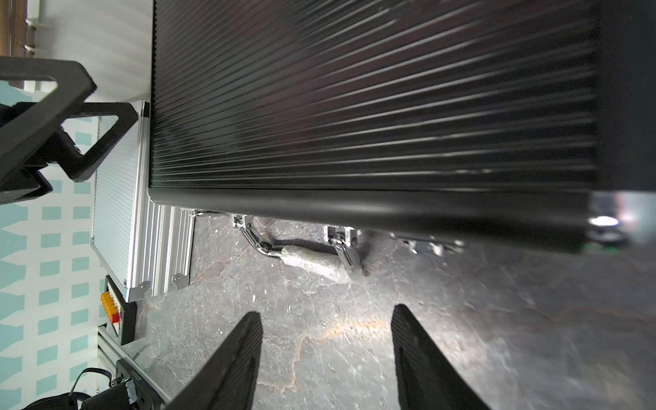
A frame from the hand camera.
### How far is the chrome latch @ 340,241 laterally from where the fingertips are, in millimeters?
11 mm right

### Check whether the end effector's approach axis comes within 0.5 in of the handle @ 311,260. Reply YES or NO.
NO

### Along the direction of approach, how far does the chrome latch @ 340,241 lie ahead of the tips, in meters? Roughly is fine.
0.07 m

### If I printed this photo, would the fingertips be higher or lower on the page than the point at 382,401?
higher

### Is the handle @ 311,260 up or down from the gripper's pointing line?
down

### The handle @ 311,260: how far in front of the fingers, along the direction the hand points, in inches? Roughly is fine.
3 in

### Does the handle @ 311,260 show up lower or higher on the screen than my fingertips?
higher

